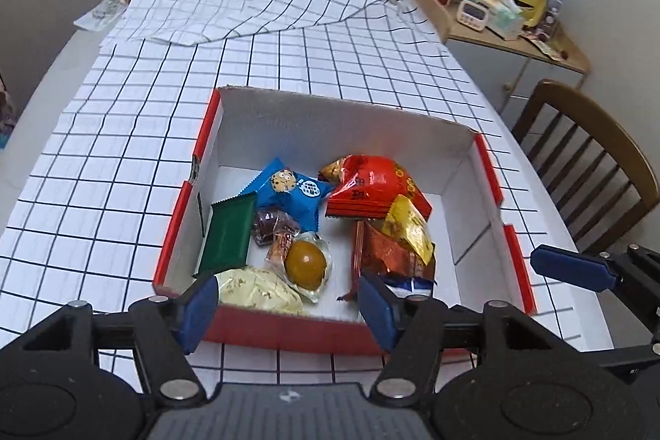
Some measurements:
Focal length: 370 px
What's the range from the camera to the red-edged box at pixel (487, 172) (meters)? about 0.322 meters
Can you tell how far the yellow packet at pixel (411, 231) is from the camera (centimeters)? about 32.0 centimeters
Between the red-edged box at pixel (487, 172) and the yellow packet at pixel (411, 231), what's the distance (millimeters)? about 99 millimeters
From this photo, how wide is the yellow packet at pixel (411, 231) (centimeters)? about 3.3 centimeters
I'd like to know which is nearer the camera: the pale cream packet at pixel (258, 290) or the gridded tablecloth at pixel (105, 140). the pale cream packet
